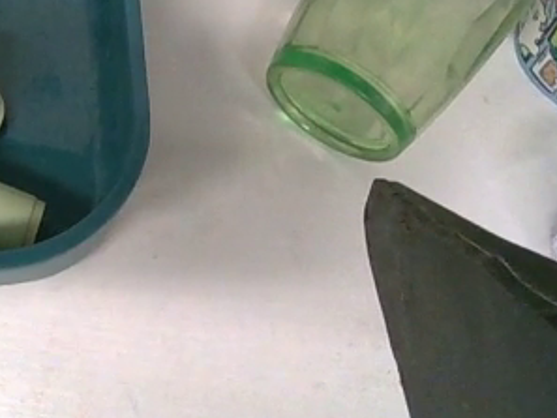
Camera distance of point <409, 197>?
13.8 centimetres
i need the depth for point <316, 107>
30.4 centimetres
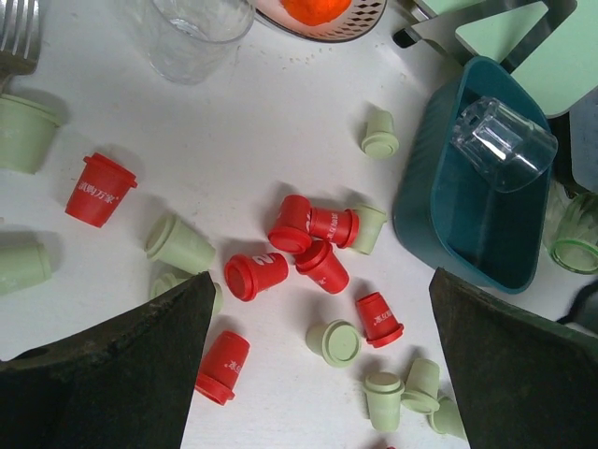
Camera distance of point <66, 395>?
6.1 centimetres
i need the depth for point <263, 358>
29.6 centimetres
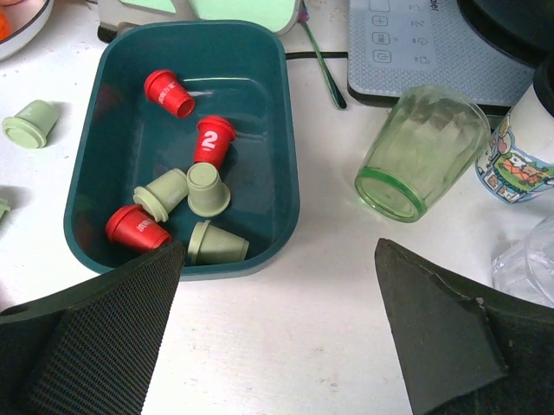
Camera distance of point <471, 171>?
33.1 centimetres
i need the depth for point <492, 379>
7.0 centimetres
